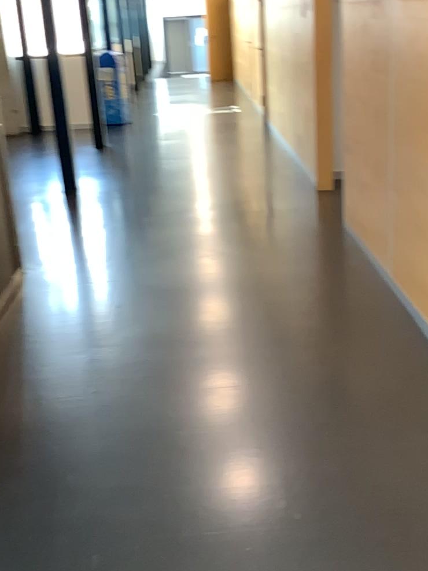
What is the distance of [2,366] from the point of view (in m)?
4.40

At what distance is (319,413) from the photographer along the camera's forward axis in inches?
144

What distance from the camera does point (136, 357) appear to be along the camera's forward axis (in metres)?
4.41

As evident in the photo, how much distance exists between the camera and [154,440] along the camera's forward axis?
3.52 metres

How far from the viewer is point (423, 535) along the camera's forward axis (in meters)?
2.75

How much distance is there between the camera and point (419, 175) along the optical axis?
4.15 meters

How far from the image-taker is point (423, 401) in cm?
371

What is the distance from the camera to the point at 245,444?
343 centimetres
